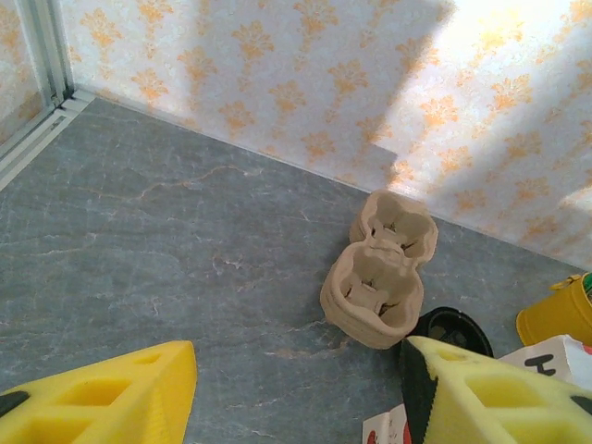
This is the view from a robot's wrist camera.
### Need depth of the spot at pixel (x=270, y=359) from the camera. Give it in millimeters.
404 millimeters

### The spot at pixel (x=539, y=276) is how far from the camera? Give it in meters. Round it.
0.62 meters

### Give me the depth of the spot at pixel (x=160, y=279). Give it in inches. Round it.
17 inches

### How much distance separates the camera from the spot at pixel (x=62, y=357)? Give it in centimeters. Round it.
35 centimeters

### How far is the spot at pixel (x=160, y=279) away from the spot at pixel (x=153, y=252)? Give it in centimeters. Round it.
4 centimeters

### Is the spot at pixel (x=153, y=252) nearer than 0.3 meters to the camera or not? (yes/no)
no

